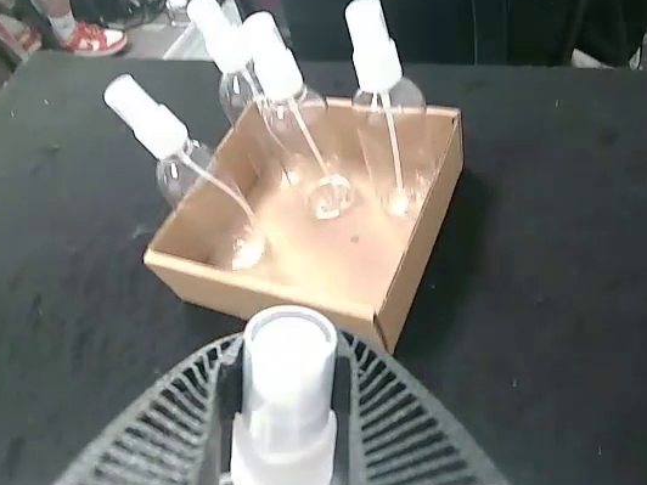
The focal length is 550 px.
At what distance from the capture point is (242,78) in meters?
0.301

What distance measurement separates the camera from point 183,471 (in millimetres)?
87

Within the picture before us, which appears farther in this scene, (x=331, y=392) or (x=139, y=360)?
(x=139, y=360)

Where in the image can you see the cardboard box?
(297,282)

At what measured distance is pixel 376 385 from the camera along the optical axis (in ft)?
0.355

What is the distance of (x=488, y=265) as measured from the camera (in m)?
0.315

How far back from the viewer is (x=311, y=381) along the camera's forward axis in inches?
4.47

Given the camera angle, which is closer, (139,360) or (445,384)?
(445,384)

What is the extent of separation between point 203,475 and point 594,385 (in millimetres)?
234

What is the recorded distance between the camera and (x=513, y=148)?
356 millimetres

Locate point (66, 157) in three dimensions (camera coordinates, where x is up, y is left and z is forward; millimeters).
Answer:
(72, 218, 464)

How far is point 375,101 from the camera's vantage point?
0.272 meters

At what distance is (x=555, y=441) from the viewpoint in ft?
0.848

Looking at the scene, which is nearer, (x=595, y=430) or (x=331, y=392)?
(x=331, y=392)

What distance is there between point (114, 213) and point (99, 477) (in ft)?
1.157

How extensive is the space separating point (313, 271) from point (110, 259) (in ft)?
0.507

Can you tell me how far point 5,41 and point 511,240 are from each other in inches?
60.22

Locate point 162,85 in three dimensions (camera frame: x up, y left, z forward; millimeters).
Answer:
(138, 141, 483)
